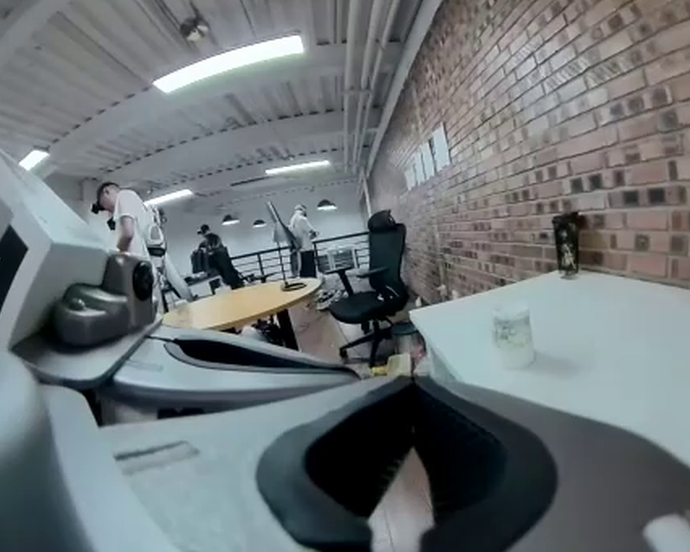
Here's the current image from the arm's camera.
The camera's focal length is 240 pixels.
viewer distance to pixel <517, 389> = 0.9 ft
camera depth of pixel <399, 107> = 7.4 ft
farther from camera (pixel <454, 186> vs pixel <585, 169>) = Pixel <454, 186>
pixel <532, 190> to pixel <417, 276> straight line = 7.4 ft
pixel <486, 279> / pixel <585, 169> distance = 2.9 ft
depth at pixel <486, 279> = 4.1 ft
pixel <454, 186>–pixel <517, 389> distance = 4.8 ft
pixel <532, 190> depth (from camera) = 2.4 ft
